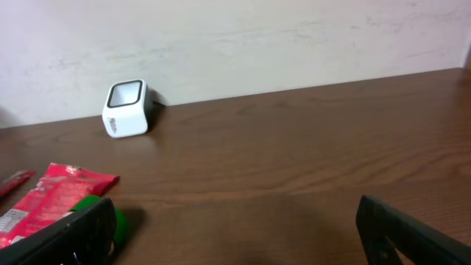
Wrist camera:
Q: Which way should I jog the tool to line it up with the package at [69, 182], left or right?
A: left
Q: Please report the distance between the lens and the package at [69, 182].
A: 34.1 centimeters
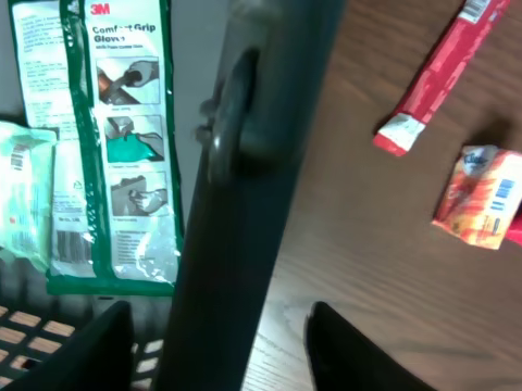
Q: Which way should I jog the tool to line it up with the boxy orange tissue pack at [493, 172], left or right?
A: right
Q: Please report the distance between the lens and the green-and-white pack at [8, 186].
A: 31.5 centimeters
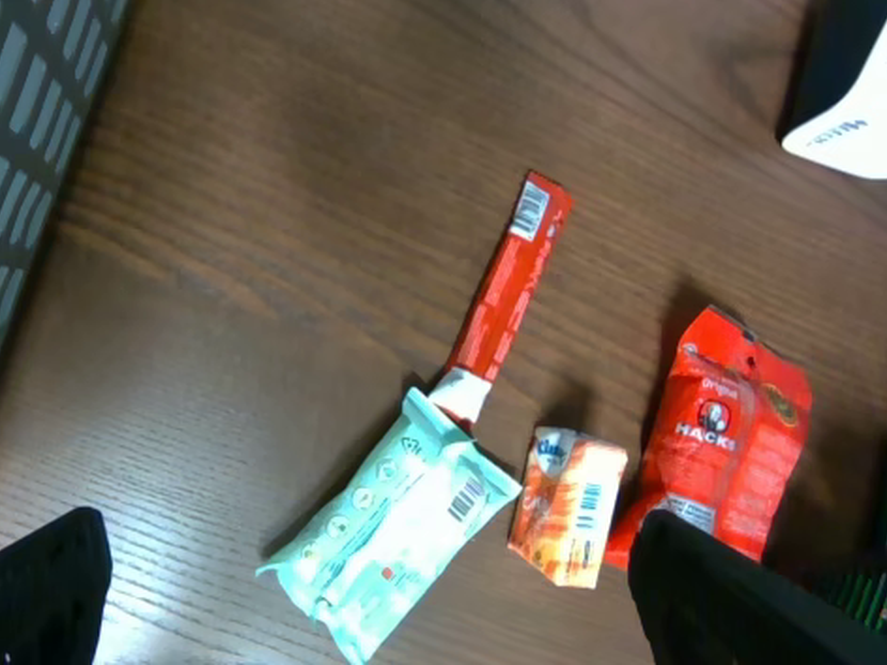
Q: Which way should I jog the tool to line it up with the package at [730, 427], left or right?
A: right
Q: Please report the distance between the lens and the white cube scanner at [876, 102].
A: 33.1 centimeters
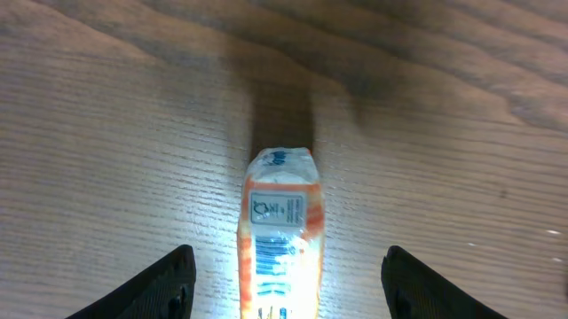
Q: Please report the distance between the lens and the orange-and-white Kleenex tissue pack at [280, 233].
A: 9.4 centimeters
